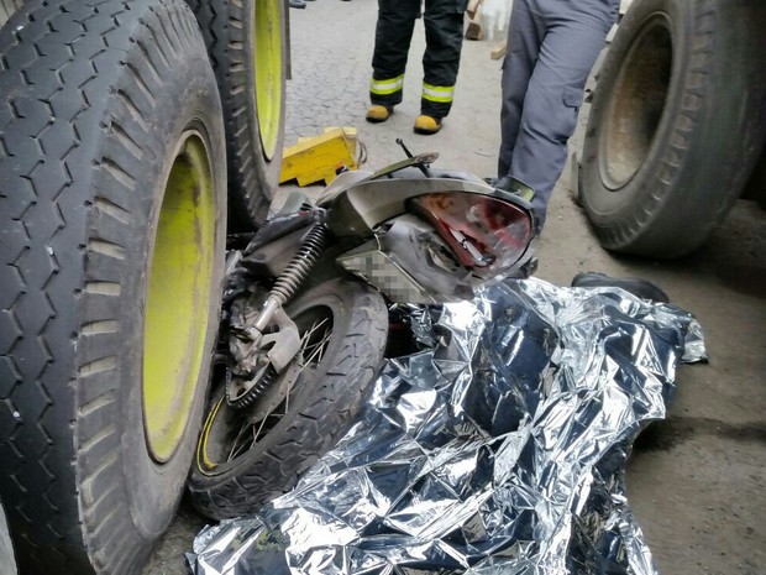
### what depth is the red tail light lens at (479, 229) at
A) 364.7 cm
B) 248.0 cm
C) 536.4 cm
B

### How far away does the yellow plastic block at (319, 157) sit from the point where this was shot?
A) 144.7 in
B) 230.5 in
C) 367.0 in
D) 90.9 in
A

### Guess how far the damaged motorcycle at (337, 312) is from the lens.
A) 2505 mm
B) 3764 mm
A

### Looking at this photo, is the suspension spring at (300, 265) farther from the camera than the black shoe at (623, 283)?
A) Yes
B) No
B

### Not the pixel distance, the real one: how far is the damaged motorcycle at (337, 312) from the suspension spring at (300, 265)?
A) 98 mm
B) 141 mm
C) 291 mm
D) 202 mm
B

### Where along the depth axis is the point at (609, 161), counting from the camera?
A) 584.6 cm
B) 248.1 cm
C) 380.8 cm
C

